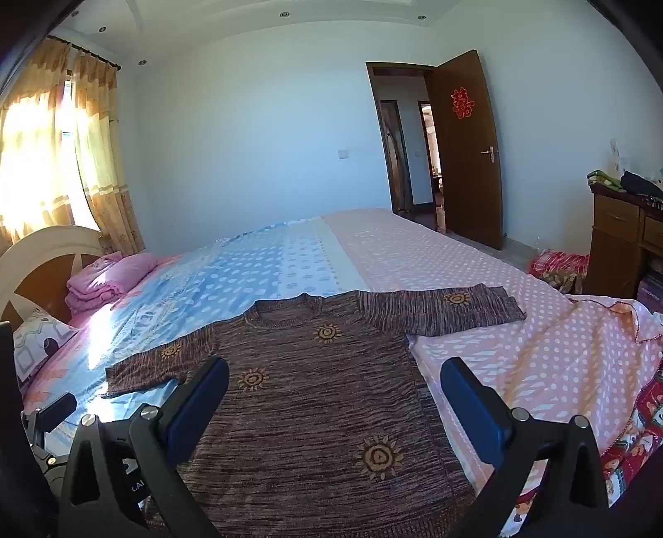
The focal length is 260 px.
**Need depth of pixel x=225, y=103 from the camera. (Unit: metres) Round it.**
1.85 metres.

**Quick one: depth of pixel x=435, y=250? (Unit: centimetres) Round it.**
74 centimetres.

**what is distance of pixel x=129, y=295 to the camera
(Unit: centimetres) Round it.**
92 centimetres.

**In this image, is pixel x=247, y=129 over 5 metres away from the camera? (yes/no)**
No.

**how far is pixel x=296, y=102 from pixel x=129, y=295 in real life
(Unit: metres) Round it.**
2.19 metres.

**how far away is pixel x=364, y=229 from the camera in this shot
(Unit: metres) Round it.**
1.10 metres.

